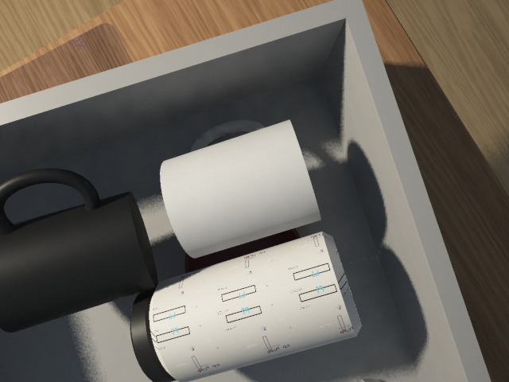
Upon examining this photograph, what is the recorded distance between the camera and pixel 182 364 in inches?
11.38

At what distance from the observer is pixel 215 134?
0.365 m

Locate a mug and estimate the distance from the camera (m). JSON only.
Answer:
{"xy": [238, 187], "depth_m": 0.286}

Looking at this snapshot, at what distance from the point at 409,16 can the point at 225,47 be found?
116.9 cm

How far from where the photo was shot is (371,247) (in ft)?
1.277

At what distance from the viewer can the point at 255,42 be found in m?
0.280

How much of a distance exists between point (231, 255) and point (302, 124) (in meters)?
0.136

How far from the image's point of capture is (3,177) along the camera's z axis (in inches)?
15.44

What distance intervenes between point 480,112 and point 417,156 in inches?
39.70

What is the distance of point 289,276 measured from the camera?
280mm

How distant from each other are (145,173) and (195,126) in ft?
0.206

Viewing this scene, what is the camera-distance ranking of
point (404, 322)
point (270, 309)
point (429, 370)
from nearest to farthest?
point (270, 309) < point (429, 370) < point (404, 322)

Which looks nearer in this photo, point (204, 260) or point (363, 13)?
point (363, 13)

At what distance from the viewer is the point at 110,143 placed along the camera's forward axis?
39.4 centimetres

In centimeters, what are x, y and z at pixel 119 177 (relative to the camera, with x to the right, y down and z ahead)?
(-12.3, -1.2, 39.2)

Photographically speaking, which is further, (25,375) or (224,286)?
(25,375)

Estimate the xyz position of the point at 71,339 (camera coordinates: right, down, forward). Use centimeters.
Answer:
(-16.3, 13.3, 38.4)

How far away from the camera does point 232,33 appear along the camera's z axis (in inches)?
11.03
